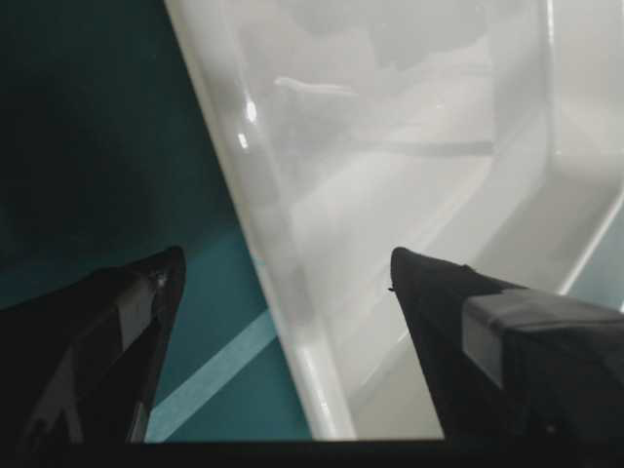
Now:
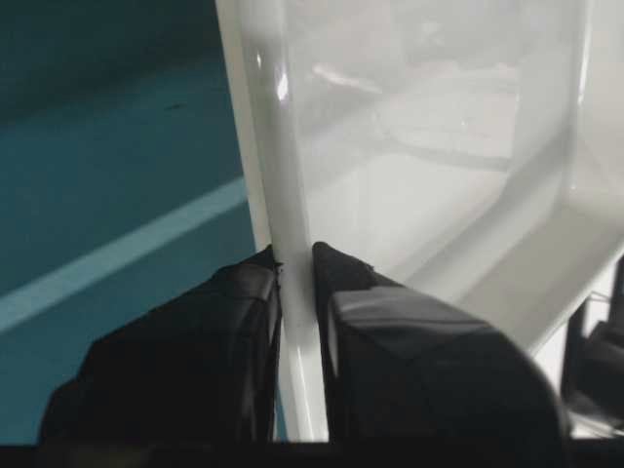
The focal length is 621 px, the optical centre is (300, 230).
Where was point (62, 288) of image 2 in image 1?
[202, 391]
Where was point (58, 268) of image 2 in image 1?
[197, 369]
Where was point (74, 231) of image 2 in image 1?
[210, 321]
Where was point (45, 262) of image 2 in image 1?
[182, 365]
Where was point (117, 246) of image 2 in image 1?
[256, 328]
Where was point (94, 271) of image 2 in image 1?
[233, 364]
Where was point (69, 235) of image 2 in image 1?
[206, 326]
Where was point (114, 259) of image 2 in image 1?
[253, 345]
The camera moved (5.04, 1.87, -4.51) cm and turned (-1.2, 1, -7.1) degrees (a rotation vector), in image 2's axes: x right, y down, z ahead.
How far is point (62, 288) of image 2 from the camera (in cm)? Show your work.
In image 1: (202, 391)
Lens distortion: small
With the camera's turn undone = (202, 391) rotated by (1.2, -1, 7.1) degrees = (173, 364)
Shift in x = 173 − 62 = 111 px
Pixels from centre = 173 − 300 = -127 px
Depth = (focal length × move right − pixels from centre × move ahead) / shift = (621 × 5.04 − (-127) × (-4.51)) / 111 = (3129.84 − 572.77) / 111 = 2557.07 / 111 = 23.0 cm
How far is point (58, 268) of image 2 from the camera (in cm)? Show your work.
In image 1: (197, 369)
Lens distortion: small
With the camera's turn undone = (197, 369) rotated by (1.2, -1, 7.1) degrees = (171, 341)
Shift in x = 171 − 58 = 113 px
Pixels from centre = 171 − 300 = -129 px
Depth = (focal length × move right − pixels from centre × move ahead) / shift = (621 × 5.04 − (-129) × (-4.51)) / 113 = (3129.84 − 581.79) / 113 = 2548.05 / 113 = 22.5 cm
